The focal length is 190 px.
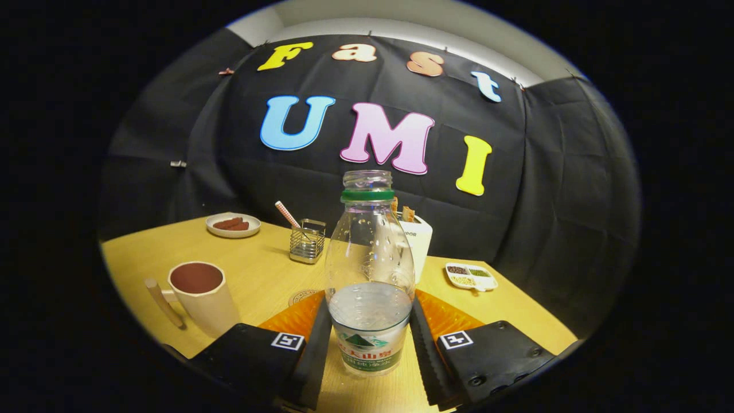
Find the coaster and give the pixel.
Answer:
(303, 296)

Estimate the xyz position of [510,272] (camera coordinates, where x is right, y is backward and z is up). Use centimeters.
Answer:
(74.4, -75.9, -36.1)

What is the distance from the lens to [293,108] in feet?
2.150

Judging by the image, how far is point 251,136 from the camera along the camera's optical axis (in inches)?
26.34

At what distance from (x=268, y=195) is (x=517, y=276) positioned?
1.304m

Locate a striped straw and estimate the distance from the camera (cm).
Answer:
[287,214], 40.1 cm

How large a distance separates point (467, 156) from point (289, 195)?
780 millimetres

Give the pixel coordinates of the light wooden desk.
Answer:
(258, 275)

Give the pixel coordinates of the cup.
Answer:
(202, 296)

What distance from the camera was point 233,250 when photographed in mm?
400

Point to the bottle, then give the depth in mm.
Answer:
[369,275], 98 mm

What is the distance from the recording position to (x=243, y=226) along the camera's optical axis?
1.792 feet

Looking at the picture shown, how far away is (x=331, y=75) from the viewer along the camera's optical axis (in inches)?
24.80

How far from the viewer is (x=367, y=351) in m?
0.098

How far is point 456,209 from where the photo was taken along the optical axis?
0.742m

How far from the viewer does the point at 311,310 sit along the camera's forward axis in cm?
10.6

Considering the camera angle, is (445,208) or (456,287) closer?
(456,287)

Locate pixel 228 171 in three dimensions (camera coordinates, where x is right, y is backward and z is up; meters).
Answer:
(-0.690, -0.697, 0.234)

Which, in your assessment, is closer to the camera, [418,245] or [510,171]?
[418,245]

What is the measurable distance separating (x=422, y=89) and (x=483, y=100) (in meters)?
0.346

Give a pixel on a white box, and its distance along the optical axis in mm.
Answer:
(418, 238), 380 mm

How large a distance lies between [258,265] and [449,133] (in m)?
0.869

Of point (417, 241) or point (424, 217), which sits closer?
point (417, 241)
